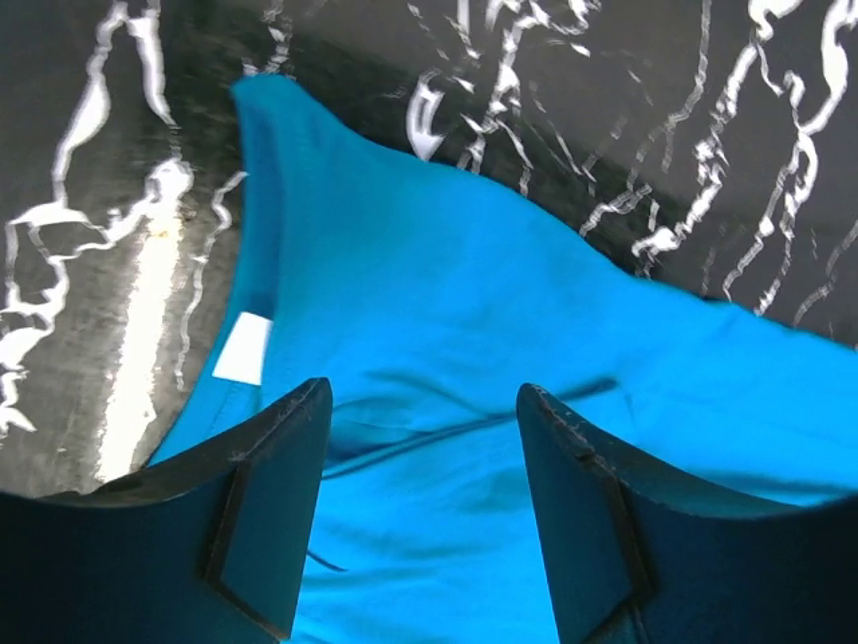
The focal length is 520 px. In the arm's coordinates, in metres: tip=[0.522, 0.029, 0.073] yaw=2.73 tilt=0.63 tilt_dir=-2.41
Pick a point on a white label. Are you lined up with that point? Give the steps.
White label: at (246, 346)
Going straight down, the gripper lands at: (381, 333)
Gap right in the image: about -0.050 m
Gap up in the image: about -0.001 m
Image right, in the arm's axes = (cos(yaw), sin(yaw)) = (cos(2.73), sin(2.73)) = (-0.916, 0.400)
Image up, in the arm's axes = (-sin(yaw), cos(yaw)) = (-0.400, -0.916)
Move = gap right * image right + gap up * image up = -0.050 * (-0.916, 0.400) + (-0.001) * (-0.400, -0.916) = (0.046, -0.019) m
Goal = tip + move = (0.522, 0.029) + (0.046, -0.019) = (0.568, 0.010) m
Distance to move = sqrt(0.046^2 + (-0.019)^2) = 0.050 m
Lined up (within 0.02 m)? 0.050 >= 0.02, so no
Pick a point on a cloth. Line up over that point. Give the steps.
Cloth: at (441, 310)
Going straight down, the gripper lands at: (381, 333)
Gap right in the image: about 0.024 m
Gap up in the image: about 0.008 m
Image right, in the arm's axes = (cos(yaw), sin(yaw)) = (cos(2.73), sin(2.73)) = (-0.916, 0.400)
Image up, in the arm's axes = (-sin(yaw), cos(yaw)) = (-0.400, -0.916)
Move = gap right * image right + gap up * image up = 0.024 * (-0.916, 0.400) + 0.008 * (-0.400, -0.916) = (-0.025, 0.002) m
Goal = tip + move = (0.522, 0.029) + (-0.025, 0.002) = (0.497, 0.031) m
Distance to move = sqrt((-0.025)^2 + 0.002^2) = 0.025 m
Already lined up (within 0.02 m)? 0.025 >= 0.02, so no
